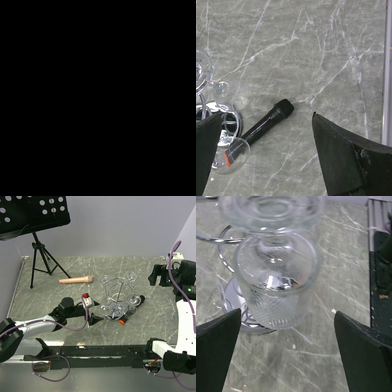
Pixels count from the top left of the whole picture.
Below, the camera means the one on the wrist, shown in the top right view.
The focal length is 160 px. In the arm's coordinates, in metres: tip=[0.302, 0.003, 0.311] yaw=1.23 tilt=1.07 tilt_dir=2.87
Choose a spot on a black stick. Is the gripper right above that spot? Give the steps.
Black stick: at (265, 124)
Spot straight below the gripper: (286, 124)
Offset right in the image: about -0.052 m
Offset up in the image: about -0.001 m
Image right, in the arm's axes = (cos(yaw), sin(yaw)) = (cos(1.23), sin(1.23)) = (0.334, 0.942)
Image up, in the arm's axes = (-sin(yaw), cos(yaw)) = (-0.942, 0.334)
Move = offset right * image right + offset up * image up = -0.052 * (0.334, 0.942) + (-0.001) * (-0.942, 0.334) = (-0.016, -0.049) m
Target = tip + move = (0.302, 0.003) + (-0.016, -0.049) = (0.286, -0.046) m
Distance to move = sqrt((-0.016)^2 + (-0.049)^2) = 0.052 m
Lined up (within 0.02 m)? 0.052 >= 0.02, so no
